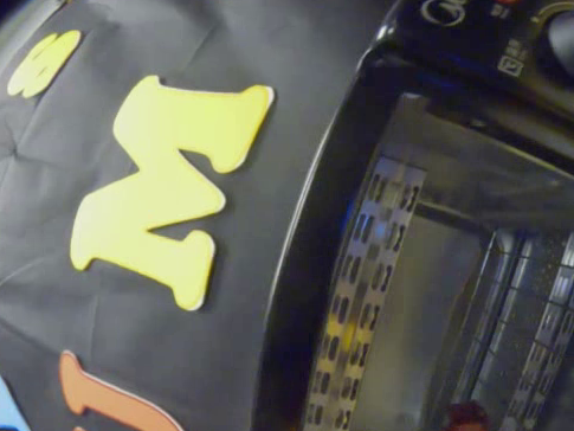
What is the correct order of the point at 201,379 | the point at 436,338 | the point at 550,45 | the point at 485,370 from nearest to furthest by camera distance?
1. the point at 550,45
2. the point at 485,370
3. the point at 436,338
4. the point at 201,379

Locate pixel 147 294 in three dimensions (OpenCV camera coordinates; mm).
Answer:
(-232, 117, 560)

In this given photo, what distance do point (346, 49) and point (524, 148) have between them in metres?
0.533

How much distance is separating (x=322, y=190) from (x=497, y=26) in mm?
74

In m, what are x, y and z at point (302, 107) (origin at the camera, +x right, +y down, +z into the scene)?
(0.008, -0.183, 0.557)

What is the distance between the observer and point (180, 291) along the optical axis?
1.801 feet

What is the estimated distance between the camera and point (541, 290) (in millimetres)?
191

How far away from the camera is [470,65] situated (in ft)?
0.299

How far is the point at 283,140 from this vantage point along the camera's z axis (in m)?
0.554

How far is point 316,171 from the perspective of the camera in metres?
0.099

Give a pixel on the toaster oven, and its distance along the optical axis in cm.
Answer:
(533, 250), 21.5 cm

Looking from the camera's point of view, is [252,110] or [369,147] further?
[252,110]

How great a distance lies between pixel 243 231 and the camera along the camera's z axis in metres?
0.543

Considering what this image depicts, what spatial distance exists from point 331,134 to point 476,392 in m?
0.243

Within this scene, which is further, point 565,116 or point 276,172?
point 276,172

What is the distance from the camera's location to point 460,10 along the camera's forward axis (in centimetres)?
9.0

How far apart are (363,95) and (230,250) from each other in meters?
0.462

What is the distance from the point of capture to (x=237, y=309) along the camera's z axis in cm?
52.5
